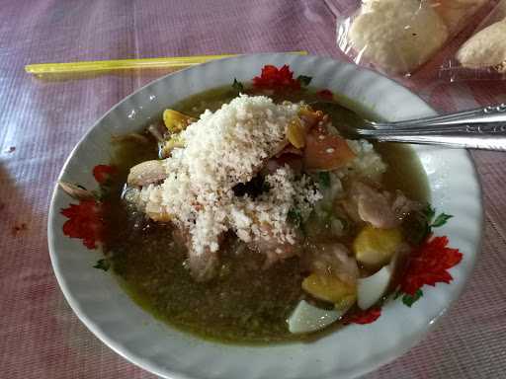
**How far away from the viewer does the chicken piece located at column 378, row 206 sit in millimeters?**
Maybe 308 mm.

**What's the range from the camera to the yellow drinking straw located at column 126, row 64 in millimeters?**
It's about 437 mm away.

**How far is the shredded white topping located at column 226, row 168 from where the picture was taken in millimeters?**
306 mm.

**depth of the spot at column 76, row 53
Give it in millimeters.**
I'd say 468 mm.

